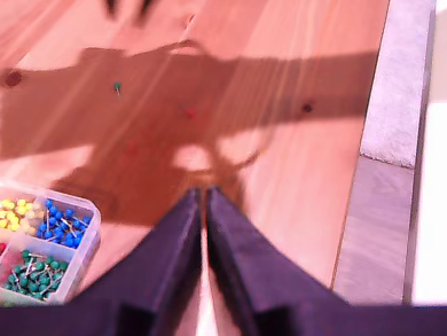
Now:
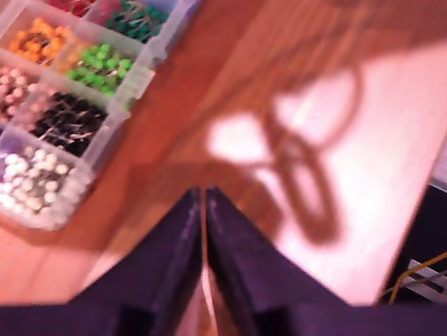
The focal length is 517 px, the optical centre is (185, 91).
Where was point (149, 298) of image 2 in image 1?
on the gripper
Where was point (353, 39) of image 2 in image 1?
hidden
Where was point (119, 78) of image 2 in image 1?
out of view
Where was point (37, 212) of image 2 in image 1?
out of view
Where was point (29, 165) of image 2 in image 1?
out of view
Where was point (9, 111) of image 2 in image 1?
out of view
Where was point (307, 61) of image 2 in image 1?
hidden
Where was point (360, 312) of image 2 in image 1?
on the gripper
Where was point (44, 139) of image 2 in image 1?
out of view
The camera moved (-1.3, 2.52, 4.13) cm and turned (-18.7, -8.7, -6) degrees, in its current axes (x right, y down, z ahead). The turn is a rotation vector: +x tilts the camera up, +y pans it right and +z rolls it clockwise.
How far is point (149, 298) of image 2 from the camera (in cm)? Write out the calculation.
Same point in image 1: it moves with the camera, so can't triangulate
Estimated depth ≈ 8.0 cm
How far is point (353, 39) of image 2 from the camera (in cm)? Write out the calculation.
Same point in image 1: hidden, so can't triangulate
Estimated depth ≈ 21.2 cm
